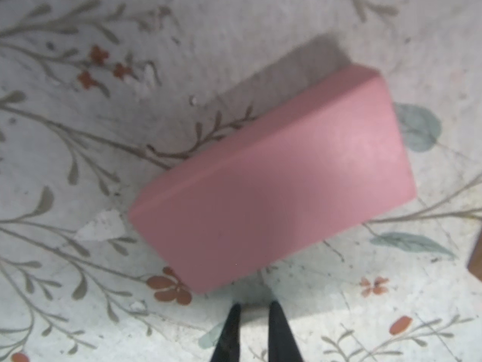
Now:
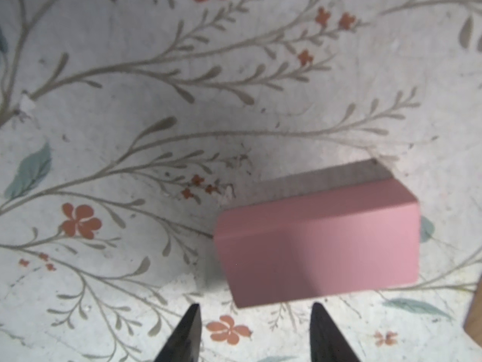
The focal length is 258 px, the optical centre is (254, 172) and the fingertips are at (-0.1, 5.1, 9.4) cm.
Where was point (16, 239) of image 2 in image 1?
out of view
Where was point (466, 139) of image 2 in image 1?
out of view
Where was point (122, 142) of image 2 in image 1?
out of view
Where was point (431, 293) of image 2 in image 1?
[432, 223]
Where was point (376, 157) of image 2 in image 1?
[365, 10]
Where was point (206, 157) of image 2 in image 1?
[105, 12]
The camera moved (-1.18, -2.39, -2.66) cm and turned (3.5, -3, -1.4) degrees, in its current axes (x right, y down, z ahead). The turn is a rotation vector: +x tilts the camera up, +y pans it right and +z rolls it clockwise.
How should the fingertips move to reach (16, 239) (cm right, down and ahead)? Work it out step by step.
Same point in image 1: out of view, so can't triangulate
Estimated depth ~ 9.9 cm
Right of the camera ~ -9.2 cm
Down from the camera ~ 2.4 cm
From the fingertips = (right, down, depth) - fingertips = (-9.2, 2.4, 9.9) - (-0.1, 5.1, 9.4) = (-9.1, -2.7, 0.5) cm
Between the fingers? no
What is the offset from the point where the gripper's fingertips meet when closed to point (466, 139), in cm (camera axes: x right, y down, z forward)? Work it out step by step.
Same point in image 1: out of view, so can't triangulate
Estimated depth ~ 7.9 cm
Right of the camera = (x - centre x) * depth / focal length = (466 - 254) * 7.9 / 258 = 6.5 cm
Down from the camera = (y - centre y) * depth / focal length = (139 - 172) * 7.9 / 258 = -1.0 cm
From the fingertips = (right, down, depth) - fingertips = (6.5, -1.0, 7.9) - (-0.1, 5.1, 9.4) = (6.6, -6.1, -1.5) cm
Between the fingers? no
